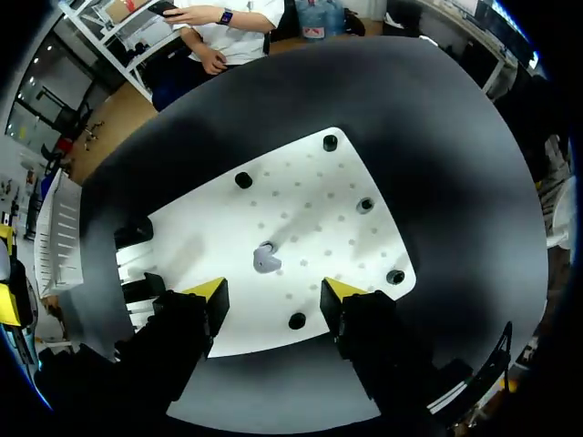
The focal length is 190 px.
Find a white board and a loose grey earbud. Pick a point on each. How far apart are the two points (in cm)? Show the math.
White board: at (310, 200), depth ≈ 15.2 cm
Loose grey earbud: at (265, 259), depth ≈ 11.6 cm
Offset in the image plane ≈ 5.0 cm
Depth offset = 15.2 − 11.6 = 3.6 cm
Total distance = √(offset in the image plane² + depth offset²) = √(5.0² + 3.6²) = 6.2 cm
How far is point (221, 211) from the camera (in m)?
0.163
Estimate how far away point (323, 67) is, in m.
0.198
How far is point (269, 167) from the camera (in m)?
0.165
